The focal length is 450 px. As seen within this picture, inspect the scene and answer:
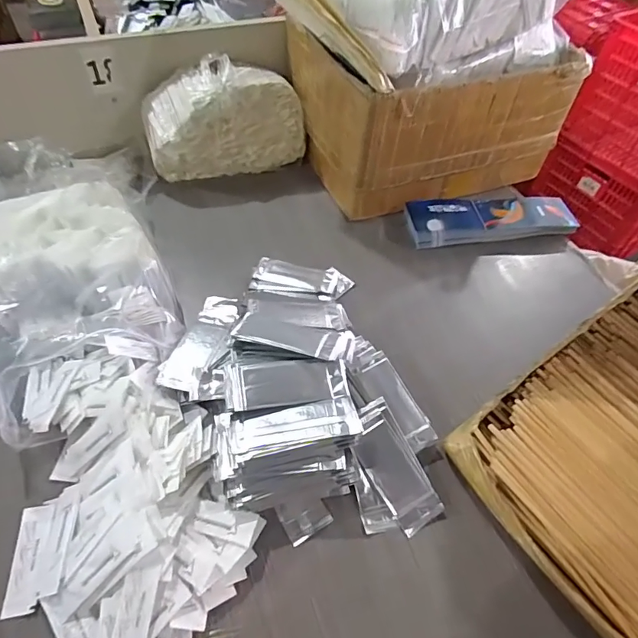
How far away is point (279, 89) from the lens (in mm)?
735

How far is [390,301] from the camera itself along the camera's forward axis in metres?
0.642

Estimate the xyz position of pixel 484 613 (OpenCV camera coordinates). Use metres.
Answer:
(0.157, 0.279, 0.427)

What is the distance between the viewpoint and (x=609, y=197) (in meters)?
1.483

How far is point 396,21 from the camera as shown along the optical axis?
0.580 m

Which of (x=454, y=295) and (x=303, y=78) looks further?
(x=303, y=78)

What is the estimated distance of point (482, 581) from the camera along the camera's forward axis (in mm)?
441

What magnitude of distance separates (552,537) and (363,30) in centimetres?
66.2

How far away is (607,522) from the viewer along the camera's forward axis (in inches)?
16.30

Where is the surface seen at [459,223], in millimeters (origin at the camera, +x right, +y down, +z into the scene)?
(225, -153, 719)

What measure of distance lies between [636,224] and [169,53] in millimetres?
1534

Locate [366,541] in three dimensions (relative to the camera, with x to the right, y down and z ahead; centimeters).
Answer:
(4.8, 22.3, 44.9)

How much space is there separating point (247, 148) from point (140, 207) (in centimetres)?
21.9

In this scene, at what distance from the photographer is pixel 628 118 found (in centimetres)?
134.7

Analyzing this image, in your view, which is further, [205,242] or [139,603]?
[205,242]

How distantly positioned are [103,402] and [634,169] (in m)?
1.608

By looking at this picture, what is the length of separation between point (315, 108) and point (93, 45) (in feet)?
1.147

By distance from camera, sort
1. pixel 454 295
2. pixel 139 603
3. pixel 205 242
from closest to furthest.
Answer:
pixel 139 603 < pixel 454 295 < pixel 205 242

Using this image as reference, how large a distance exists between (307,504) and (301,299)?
277 mm

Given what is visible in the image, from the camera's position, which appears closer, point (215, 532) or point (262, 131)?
point (215, 532)

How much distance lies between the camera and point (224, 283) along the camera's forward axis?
0.661m

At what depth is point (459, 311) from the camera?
0.626 meters

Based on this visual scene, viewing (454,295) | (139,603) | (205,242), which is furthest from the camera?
(205,242)
